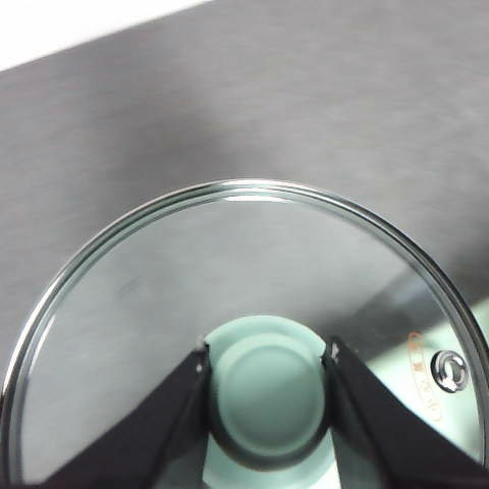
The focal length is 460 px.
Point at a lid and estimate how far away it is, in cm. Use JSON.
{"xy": [288, 255], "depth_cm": 36.6}
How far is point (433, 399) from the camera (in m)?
0.15
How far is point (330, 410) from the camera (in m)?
0.11
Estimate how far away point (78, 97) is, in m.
0.42
